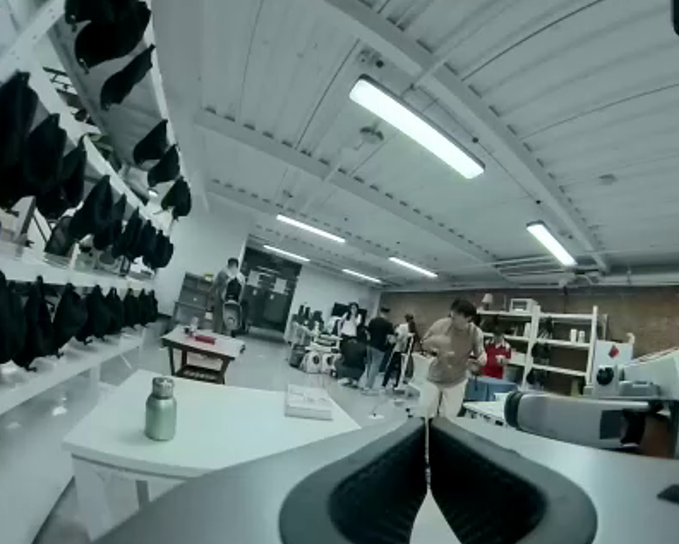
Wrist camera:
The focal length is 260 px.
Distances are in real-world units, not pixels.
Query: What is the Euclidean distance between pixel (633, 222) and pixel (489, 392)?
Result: 2.66 m.
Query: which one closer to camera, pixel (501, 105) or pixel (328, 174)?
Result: Pixel (501, 105).
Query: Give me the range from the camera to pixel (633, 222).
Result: 1.70 m.
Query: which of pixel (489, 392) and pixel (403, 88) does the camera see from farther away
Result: Pixel (489, 392).
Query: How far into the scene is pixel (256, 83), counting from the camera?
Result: 2.17 m.
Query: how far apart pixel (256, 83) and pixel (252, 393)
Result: 2.50 m.
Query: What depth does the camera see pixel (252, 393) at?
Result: 0.99 m.
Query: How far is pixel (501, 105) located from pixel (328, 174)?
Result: 2.02 m.
